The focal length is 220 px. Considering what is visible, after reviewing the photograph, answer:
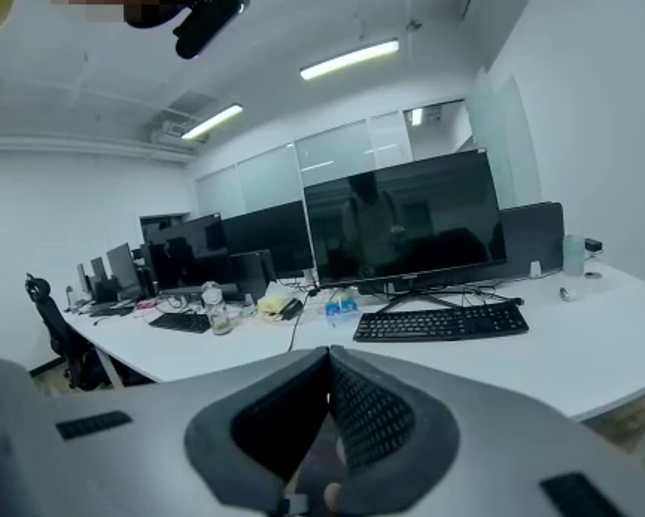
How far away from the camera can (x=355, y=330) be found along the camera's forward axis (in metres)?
0.655

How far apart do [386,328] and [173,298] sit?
1.367 meters

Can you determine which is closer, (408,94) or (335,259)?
(335,259)

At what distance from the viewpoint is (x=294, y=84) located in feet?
9.431

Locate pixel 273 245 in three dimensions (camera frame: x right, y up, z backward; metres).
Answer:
(-0.269, 0.071, -1.217)

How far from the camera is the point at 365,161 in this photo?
2911 millimetres

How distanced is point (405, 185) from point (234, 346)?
74.2 cm

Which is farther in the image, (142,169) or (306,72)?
(142,169)

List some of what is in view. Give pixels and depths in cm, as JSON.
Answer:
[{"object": "monitor", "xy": [399, 216], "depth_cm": 65.9}]

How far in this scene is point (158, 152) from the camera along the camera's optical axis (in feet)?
10.270

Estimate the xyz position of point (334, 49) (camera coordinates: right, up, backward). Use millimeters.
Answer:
(147, 3022, -2497)

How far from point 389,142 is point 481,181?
2.604 meters

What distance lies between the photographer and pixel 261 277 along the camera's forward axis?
40.56 inches

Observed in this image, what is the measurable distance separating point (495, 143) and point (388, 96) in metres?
1.561

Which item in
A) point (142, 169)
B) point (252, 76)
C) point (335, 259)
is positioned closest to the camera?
point (335, 259)

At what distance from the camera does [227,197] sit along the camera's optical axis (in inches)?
148.37

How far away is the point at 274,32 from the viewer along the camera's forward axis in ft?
6.336

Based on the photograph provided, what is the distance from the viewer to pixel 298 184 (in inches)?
129.74
